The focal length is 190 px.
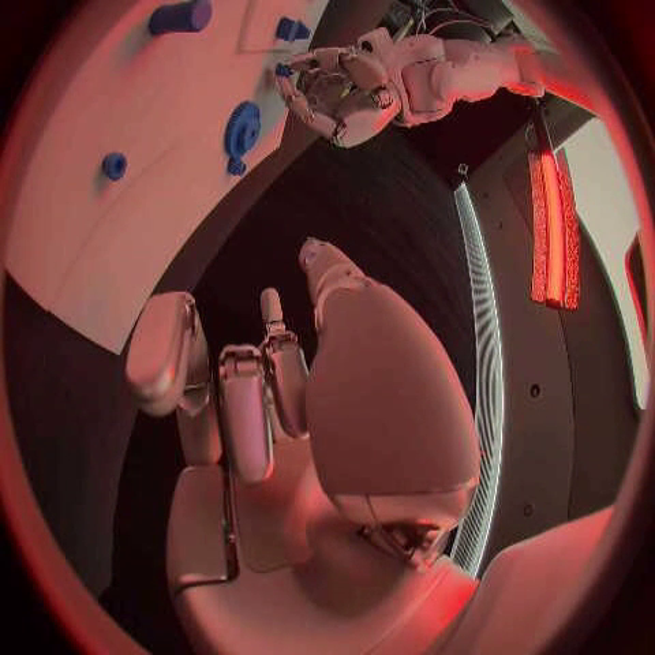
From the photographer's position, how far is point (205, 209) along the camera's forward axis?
7.71 inches

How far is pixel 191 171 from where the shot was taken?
136 millimetres

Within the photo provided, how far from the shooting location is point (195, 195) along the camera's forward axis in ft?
0.54

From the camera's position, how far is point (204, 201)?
0.18m

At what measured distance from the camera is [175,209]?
14.2 cm

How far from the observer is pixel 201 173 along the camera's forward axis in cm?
15.3

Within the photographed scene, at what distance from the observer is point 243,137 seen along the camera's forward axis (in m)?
0.17

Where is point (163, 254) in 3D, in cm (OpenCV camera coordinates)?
(-17.9, -6.4, 15.3)

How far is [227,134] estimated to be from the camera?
15.2cm

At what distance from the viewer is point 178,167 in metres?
0.12
